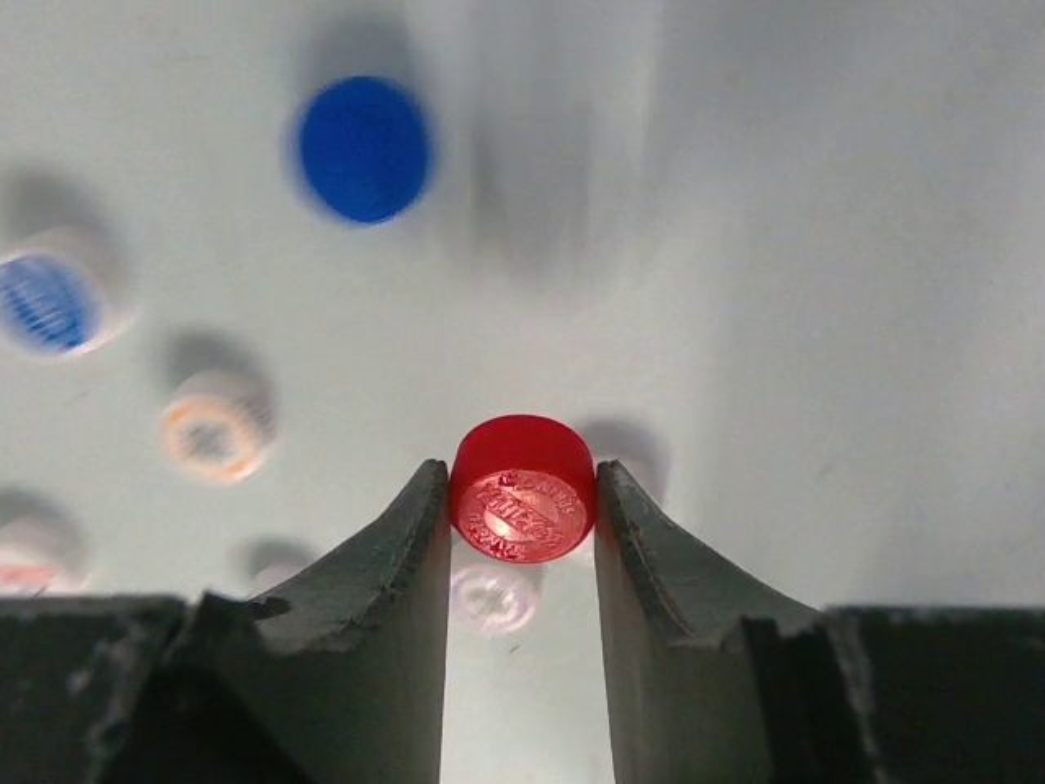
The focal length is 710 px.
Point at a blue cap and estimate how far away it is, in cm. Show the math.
Location: (361, 147)
Edges: (315, 96), (415, 196)
Apparent size = √((415 − 315)² + (196 − 96)²) = 141 px
Real size ≈ 2.9 cm
Distance from the camera = focal length × real size / apparent size = 710 × 2.9 / 141 = 14.6 cm
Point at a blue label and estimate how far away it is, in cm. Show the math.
Location: (40, 301)
Edges: (18, 259), (64, 351)
Apparent size = √((64 − 18)² + (351 − 259)²) = 103 px
Real size ≈ 2.4 cm
Distance from the camera = focal length × real size / apparent size = 710 × 2.4 / 103 = 16.5 cm
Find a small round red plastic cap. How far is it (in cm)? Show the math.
Location: (524, 464)
Edges: (522, 415), (522, 562)
Apparent size = 562 − 415 = 147 px
Real size ≈ 3.0 cm
Distance from the camera = focal length × real size / apparent size = 710 × 3.0 / 147 = 14.5 cm
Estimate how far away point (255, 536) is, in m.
0.221
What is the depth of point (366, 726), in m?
0.073
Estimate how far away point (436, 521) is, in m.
0.117
